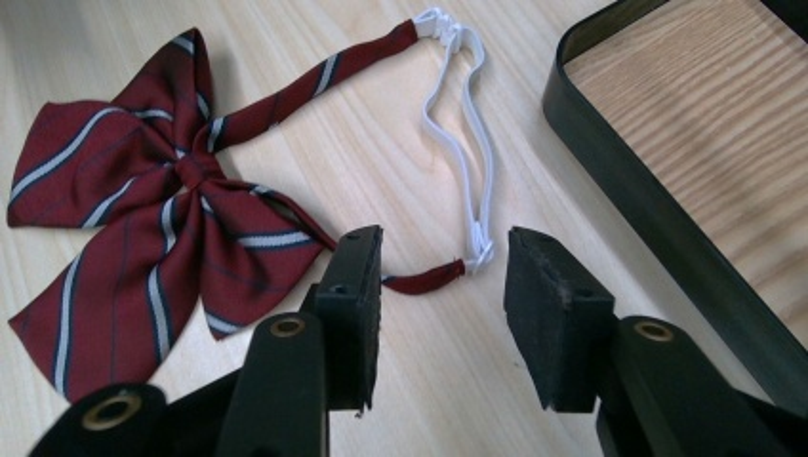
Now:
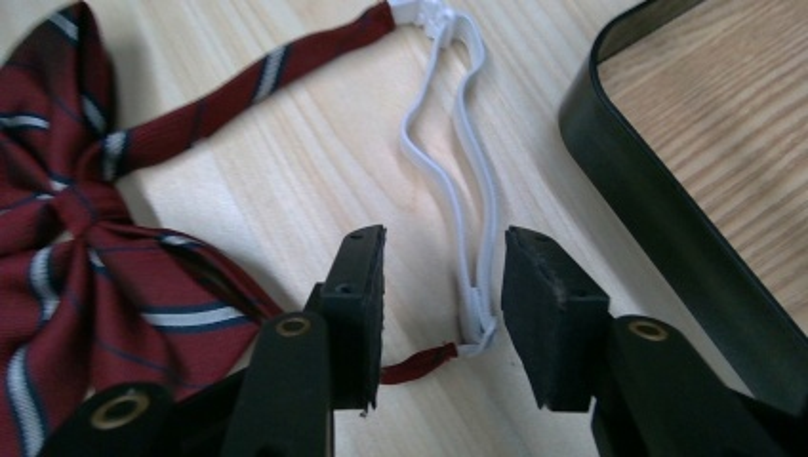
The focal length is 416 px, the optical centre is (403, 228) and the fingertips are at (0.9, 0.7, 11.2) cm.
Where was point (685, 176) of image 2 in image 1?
[637, 138]
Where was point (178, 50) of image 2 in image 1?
[256, 61]
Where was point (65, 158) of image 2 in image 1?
[185, 136]
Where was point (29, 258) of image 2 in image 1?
[159, 206]
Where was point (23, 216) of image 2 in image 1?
[153, 178]
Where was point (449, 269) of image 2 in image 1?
[459, 212]
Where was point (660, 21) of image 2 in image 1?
[617, 28]
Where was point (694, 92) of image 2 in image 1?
[644, 78]
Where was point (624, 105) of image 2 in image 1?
[589, 89]
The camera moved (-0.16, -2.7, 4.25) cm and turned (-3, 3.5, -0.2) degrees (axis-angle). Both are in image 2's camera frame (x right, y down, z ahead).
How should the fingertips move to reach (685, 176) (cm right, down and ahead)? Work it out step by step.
In image 1: (637, 138)
Lens distortion: small
Corrected for the turn = (637, 138) rotated by (3, -3.5, 0.2) degrees = (608, 119)
Disparity in x = 608 − 685 = -77 px
Pixels from centre = 608 − 403 = 205 px
Depth = (focal length × move right − pixels from centre × move ahead) / disparity = (416 × (-0.16) − 205 × 4.25) / (-77) = (-66.56 − 871.25) / (-77) = -937.81 / (-77) = 12.2 cm
Right of the camera = (x − centre x) × depth / focal length = (685 − 403) × 12.2 / 416 = 8.3 cm
Down from the camera = (y − centre y) × depth / focal length = (176 − 228) × 12.2 / 416 = -1.5 cm
Offset = (right, down, depth) − fingertips = (8.3, -1.5, 12.2) − (0.9, 0.7, 11.2) = (7.4, -2.2, 1.0) cm
Would closing now pinch that exact spot? no
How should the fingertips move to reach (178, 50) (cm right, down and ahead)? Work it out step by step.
In image 1: (256, 61)
Lens distortion: small
Corrected for the turn = (256, 61) rotated by (3, -3.5, 0.2) degrees = (224, 30)
Disparity in x = 224 − 178 = 46 px
Pixels from centre = 224 − 403 = -179 px
Depth = (focal length × move right − pixels from centre × move ahead) / disparity = (416 × (-0.16) − (-179) × 4.25) / 46 = (-66.56 − (-760.75)) / 46 = 694.19 / 46 = 15.1 cm
Right of the camera = (x − centre x) × depth / focal length = (178 − 403) × 15.1 / 416 = -8.2 cm
Down from the camera = (y − centre y) × depth / focal length = (50 − 228) × 15.1 / 416 = -6.5 cm
Offset = (right, down, depth) − fingertips = (-8.2, -6.5, 15.1) − (0.9, 0.7, 11.2) = (-9.1, -7.2, 3.9) cm
Would closing now pinch that exact spot? no
